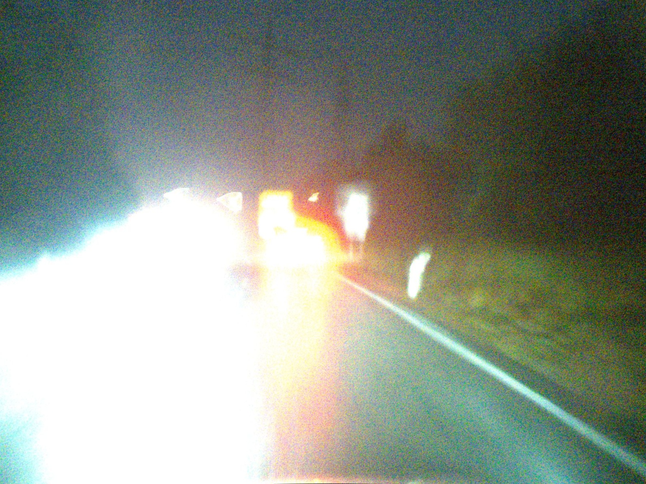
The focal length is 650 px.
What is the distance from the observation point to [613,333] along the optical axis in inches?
452

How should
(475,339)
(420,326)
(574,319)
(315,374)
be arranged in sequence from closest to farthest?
1. (315,374)
2. (475,339)
3. (420,326)
4. (574,319)

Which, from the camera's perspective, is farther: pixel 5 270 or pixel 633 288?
pixel 5 270

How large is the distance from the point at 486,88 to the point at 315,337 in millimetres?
17835

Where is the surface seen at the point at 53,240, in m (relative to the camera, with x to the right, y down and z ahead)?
(-11.31, -0.06, 27.44)

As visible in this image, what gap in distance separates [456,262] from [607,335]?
49.8 feet

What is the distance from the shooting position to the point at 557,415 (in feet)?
19.1

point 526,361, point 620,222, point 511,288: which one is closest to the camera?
point 526,361

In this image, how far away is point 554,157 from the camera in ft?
56.8

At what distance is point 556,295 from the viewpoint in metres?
15.5

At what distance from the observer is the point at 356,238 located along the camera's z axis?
3611 cm

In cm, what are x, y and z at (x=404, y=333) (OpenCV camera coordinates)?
(130, 139, 1036)

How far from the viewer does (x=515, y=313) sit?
14537 mm

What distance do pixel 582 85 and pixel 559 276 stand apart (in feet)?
16.3

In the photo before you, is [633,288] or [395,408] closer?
[395,408]

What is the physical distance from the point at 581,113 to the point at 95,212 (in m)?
28.1

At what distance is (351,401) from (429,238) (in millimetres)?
28442

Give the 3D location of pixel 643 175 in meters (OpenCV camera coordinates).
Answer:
(7.24, -1.43, 14.71)

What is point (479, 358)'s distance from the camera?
8456 mm

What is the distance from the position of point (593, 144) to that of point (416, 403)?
13.5m

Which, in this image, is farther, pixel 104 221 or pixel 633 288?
pixel 104 221

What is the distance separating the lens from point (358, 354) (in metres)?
8.51

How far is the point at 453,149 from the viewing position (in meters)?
27.0
